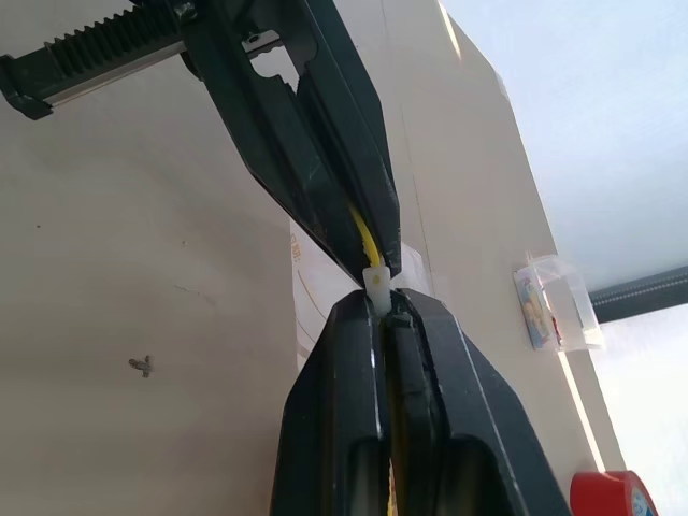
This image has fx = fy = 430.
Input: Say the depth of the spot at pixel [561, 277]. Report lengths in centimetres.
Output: 48.7
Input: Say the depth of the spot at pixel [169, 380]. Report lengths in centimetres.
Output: 14.4
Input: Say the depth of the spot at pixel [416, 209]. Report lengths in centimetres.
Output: 33.3
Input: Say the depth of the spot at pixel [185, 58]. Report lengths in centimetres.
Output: 11.0
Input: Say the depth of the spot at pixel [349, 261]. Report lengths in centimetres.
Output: 10.2
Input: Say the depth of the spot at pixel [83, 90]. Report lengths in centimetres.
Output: 11.5
